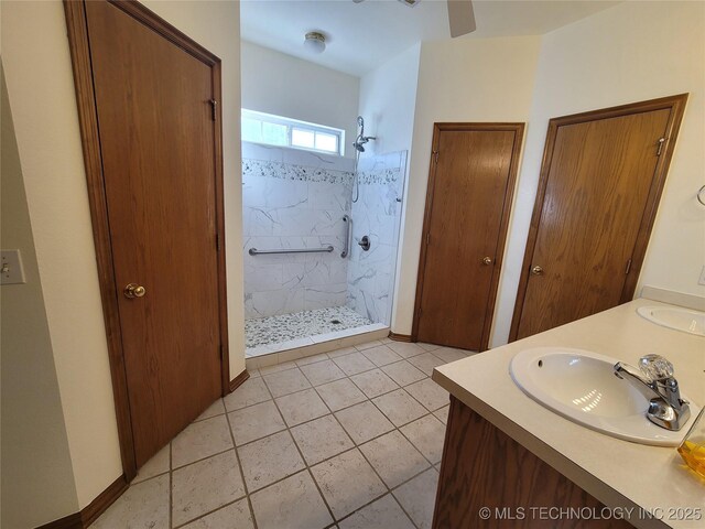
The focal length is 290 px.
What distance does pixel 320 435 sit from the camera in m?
1.64

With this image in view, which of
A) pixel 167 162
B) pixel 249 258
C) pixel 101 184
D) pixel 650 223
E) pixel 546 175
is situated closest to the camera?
pixel 101 184

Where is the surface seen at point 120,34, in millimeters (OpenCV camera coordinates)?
(-891, -883, 1102)

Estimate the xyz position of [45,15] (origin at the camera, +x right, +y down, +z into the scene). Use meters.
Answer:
(-0.95, -0.77, 0.88)

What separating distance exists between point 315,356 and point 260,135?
88.0 inches

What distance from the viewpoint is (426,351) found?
2703 mm

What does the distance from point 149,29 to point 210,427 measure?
199 cm

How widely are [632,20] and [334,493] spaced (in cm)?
309

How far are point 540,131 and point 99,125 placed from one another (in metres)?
2.68

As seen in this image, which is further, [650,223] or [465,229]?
[465,229]

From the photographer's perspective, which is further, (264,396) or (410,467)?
(264,396)

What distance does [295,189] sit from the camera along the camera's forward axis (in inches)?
122

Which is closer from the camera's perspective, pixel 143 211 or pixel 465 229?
pixel 143 211

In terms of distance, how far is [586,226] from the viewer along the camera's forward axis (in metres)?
1.99

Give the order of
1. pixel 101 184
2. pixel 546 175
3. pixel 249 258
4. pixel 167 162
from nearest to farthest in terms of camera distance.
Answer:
pixel 101 184, pixel 167 162, pixel 546 175, pixel 249 258

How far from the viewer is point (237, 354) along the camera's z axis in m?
2.02

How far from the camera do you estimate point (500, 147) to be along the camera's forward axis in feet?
7.72

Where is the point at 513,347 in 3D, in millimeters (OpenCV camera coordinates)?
(554, 286, 984)

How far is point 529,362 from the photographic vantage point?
2.89 ft

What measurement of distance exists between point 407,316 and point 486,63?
2240 mm

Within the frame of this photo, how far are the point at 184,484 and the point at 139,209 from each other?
126 centimetres

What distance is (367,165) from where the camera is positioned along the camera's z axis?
10.4ft

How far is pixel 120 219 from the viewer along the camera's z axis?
3.84ft
